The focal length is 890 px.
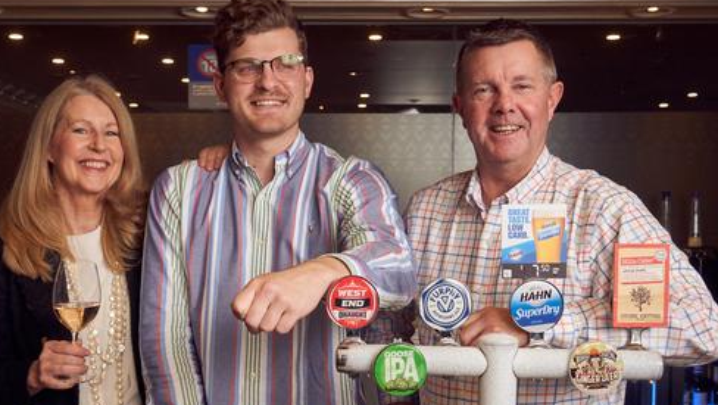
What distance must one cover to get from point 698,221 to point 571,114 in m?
0.75

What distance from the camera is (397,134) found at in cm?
419

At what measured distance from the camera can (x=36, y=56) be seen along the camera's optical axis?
13.1 feet

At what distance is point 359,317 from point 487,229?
2.28 feet

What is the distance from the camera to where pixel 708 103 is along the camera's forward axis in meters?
4.19

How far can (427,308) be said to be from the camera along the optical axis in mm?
1118

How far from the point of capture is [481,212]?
180 cm

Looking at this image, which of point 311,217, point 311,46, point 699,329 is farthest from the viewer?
point 311,46

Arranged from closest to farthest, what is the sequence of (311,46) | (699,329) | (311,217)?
(699,329) < (311,217) < (311,46)

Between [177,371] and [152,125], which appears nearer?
[177,371]

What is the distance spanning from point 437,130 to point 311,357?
263 centimetres

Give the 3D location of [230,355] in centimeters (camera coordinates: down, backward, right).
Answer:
(29, -165, -24)

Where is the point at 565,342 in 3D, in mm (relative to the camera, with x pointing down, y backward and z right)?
(205, -1310, 303)

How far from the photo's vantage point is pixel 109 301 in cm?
182

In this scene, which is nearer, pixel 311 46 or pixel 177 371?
pixel 177 371

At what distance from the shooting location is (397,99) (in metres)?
4.16

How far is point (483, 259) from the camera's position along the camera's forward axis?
67.9 inches

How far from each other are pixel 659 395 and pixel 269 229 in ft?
7.54

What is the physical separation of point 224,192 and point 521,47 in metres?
0.64

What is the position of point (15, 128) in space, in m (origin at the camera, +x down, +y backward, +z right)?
(-0.34, -4.03, -1.58)

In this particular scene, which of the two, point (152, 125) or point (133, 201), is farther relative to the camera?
point (152, 125)

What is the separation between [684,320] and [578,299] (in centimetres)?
17

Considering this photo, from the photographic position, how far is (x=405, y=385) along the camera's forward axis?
101 cm
